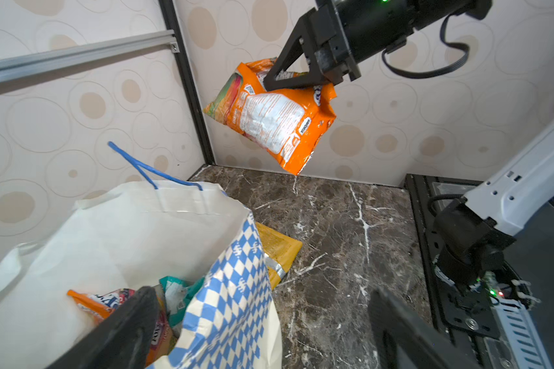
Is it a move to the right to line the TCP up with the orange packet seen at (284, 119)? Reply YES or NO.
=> YES
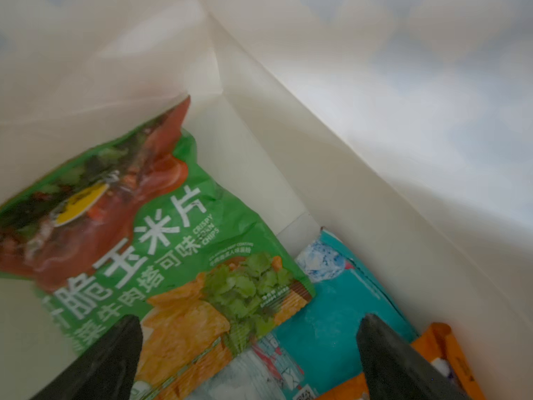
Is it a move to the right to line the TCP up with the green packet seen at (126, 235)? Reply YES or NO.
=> NO
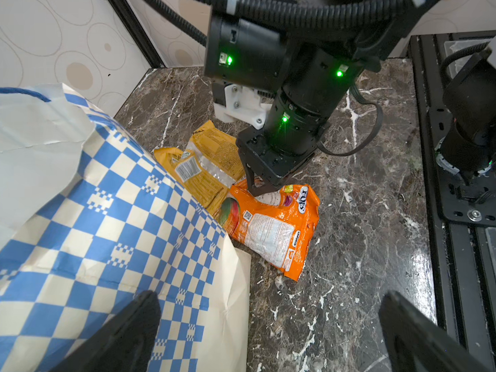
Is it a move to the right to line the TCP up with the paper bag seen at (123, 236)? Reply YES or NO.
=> NO
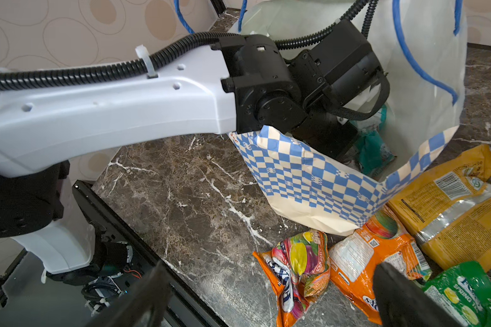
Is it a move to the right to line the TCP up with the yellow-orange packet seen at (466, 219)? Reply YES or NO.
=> YES
